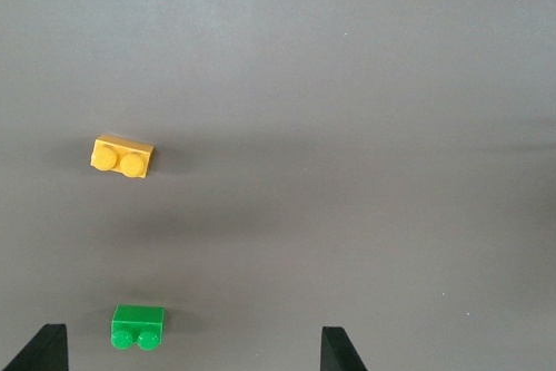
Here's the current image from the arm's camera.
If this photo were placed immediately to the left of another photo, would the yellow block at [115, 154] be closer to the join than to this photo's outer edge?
no
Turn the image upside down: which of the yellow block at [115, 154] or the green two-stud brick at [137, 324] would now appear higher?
the green two-stud brick
